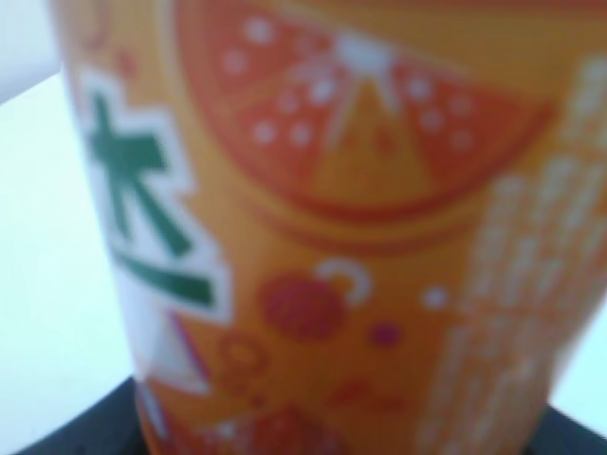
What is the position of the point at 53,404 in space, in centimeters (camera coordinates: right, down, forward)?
(-11.4, 8.8, 21.4)

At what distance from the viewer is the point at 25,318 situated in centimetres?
25.7

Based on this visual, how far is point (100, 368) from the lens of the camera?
0.23 metres

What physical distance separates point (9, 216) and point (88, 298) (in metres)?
0.12

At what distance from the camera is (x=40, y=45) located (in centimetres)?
53.7

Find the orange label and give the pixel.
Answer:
(361, 238)

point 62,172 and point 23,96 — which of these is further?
point 23,96

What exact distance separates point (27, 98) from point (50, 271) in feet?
1.04

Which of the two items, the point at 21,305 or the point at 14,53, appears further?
the point at 14,53

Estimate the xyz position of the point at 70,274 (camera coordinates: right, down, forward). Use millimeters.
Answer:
(-143, 38, 289)

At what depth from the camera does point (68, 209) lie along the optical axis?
34.5cm

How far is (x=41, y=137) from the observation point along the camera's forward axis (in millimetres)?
436

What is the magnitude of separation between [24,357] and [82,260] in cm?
7.7

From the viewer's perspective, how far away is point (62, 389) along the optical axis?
22.1 cm

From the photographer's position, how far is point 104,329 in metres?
0.25

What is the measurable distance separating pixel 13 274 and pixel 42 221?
5.6cm

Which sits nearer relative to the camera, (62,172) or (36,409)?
(36,409)

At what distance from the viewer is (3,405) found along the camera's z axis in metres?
0.21
